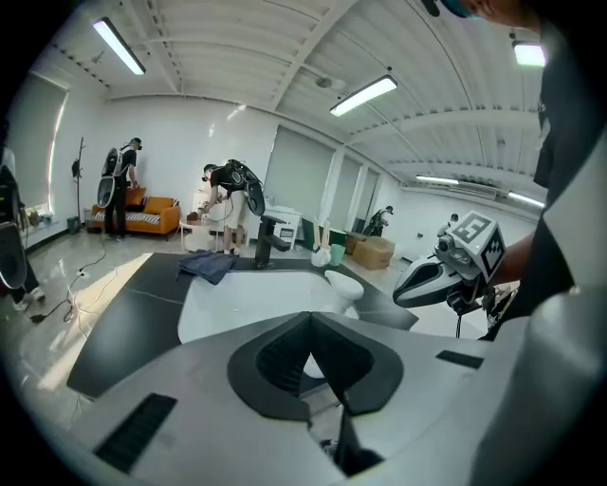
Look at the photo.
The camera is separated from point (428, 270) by 20 centimetres.
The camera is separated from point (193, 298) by 29 centimetres.
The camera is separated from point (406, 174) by 370 centimetres.
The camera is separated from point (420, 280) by 20 centimetres.
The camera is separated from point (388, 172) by 395 centimetres.
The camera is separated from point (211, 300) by 35 centimetres.
